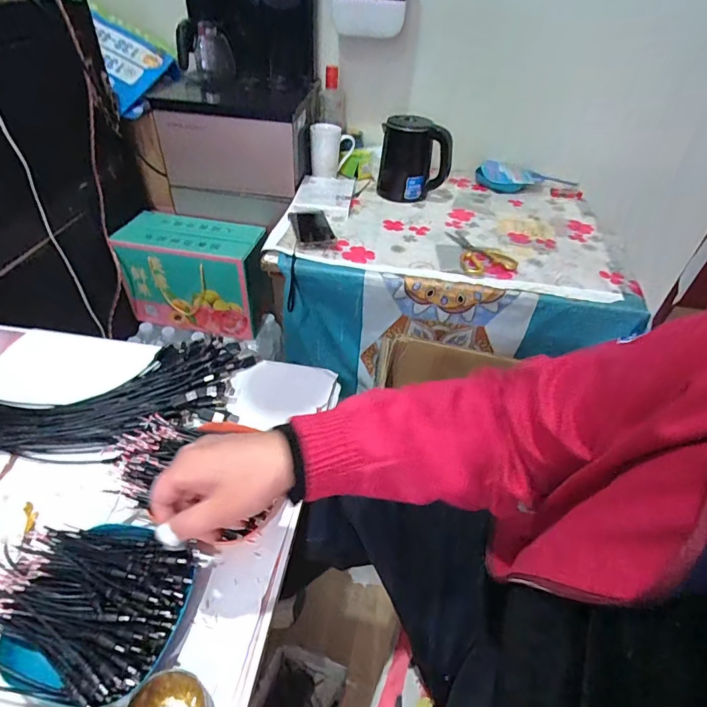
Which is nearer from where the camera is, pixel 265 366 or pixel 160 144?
pixel 265 366

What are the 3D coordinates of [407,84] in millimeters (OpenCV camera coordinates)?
(148, -745, 1206)

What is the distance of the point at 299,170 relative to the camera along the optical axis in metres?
1.03

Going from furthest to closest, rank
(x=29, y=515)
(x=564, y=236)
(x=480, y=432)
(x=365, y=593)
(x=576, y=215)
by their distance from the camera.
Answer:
(x=576, y=215), (x=564, y=236), (x=365, y=593), (x=29, y=515), (x=480, y=432)

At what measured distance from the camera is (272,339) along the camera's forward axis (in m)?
1.18

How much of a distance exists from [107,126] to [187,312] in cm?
42.5

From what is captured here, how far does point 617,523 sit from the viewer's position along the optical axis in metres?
0.25

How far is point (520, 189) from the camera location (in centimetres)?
114.0

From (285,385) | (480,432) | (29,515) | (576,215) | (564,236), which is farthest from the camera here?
(576,215)

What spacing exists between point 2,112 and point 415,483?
0.84 metres

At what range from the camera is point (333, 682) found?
770 millimetres

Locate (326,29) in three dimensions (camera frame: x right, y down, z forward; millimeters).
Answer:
(-62, -741, 998)

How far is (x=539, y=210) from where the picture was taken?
1.09m

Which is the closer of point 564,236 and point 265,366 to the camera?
point 265,366

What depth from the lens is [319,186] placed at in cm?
105.4

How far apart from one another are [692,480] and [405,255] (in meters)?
0.72

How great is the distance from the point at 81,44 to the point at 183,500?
2.981 ft

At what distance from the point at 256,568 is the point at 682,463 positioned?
1.228 feet

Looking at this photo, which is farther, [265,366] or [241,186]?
[241,186]

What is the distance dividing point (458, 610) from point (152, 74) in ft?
4.21

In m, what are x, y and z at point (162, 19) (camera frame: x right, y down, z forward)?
(-0.517, -0.906, 1.183)

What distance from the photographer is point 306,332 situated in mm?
953

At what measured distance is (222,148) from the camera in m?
0.98
